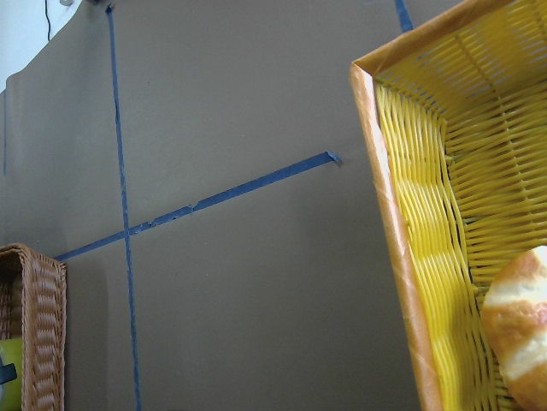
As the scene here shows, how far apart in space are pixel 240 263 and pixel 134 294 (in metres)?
0.182

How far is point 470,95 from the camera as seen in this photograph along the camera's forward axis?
0.888 feet

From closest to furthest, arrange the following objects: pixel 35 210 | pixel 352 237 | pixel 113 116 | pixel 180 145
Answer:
pixel 352 237 → pixel 180 145 → pixel 113 116 → pixel 35 210

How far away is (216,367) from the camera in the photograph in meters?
0.403

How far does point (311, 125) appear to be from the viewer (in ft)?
1.193

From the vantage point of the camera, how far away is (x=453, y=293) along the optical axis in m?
0.249

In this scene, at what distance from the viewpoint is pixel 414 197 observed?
0.247 meters

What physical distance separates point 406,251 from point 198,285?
0.865 ft

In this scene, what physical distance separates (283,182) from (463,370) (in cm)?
21.2

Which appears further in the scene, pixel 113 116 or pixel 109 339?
pixel 113 116

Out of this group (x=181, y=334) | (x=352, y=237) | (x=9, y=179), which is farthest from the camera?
(x=9, y=179)

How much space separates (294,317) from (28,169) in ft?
2.039

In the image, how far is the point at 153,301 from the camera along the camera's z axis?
475mm

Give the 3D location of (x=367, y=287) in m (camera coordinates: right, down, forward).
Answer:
(0.074, 0.066, 0.316)

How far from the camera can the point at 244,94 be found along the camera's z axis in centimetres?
41.9

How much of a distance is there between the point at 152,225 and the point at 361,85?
0.330 meters

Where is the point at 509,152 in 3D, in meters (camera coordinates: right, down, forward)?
(0.153, -0.033, 0.257)

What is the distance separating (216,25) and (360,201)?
0.277m

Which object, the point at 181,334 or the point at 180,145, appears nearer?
the point at 181,334

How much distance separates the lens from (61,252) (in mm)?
620

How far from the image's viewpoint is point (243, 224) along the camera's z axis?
40.1cm

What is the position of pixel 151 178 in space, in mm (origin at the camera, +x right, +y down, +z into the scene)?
(-155, -32, 500)

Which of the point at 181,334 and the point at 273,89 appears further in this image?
the point at 181,334
